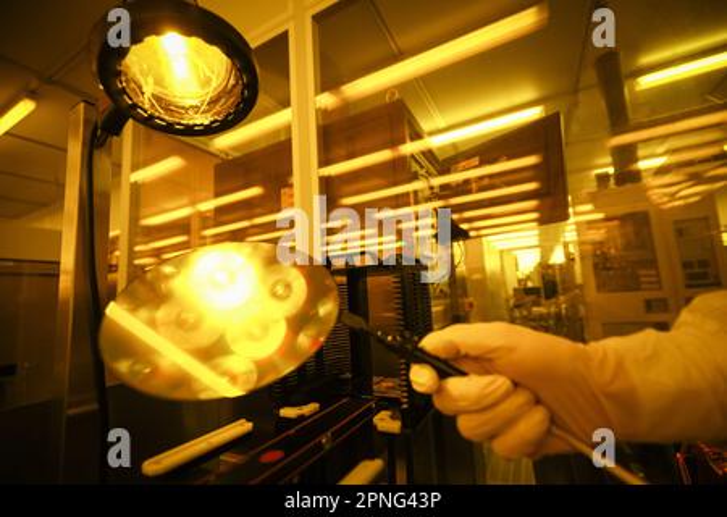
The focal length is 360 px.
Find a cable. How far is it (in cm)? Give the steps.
Location: (96, 304)
Endpoints: (96, 123), (102, 482)
Size in the image = sqrt((102 - 96)^2 + (482 - 123)^2) = 359 px
Real size: about 49.9 cm
Depth = focal length * real size / size in the image = 360 * 49.9 / 359 = 50.0 cm
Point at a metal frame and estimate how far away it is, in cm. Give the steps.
Location: (76, 280)
Endpoints: (63, 480), (89, 105)
Size in the image = sqrt((89 - 63)^2 + (480 - 105)^2) = 376 px
Real size: about 54.1 cm
Depth = focal length * real size / size in the image = 360 * 54.1 / 376 = 51.8 cm
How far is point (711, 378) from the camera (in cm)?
43.7
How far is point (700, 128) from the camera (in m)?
0.72
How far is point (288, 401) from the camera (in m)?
0.59
